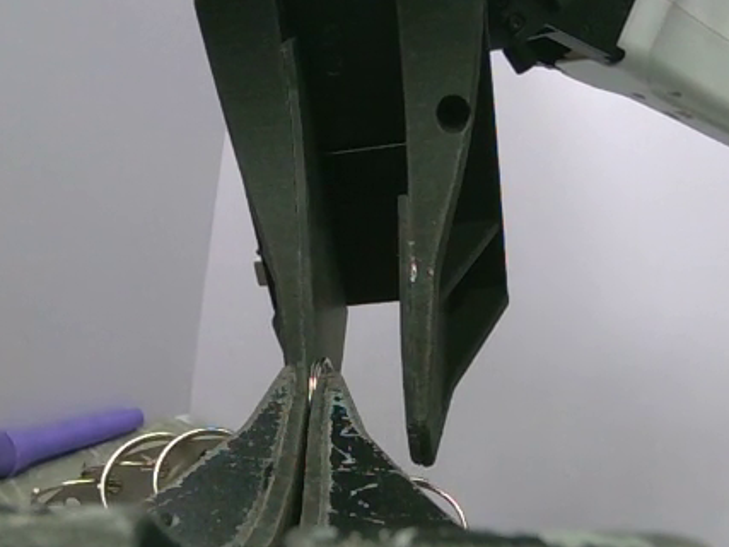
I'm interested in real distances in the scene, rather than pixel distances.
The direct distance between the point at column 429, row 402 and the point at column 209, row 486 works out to 3 inches.
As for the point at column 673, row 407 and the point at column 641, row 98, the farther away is the point at column 673, row 407.
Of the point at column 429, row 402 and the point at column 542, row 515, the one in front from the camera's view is the point at column 429, row 402.
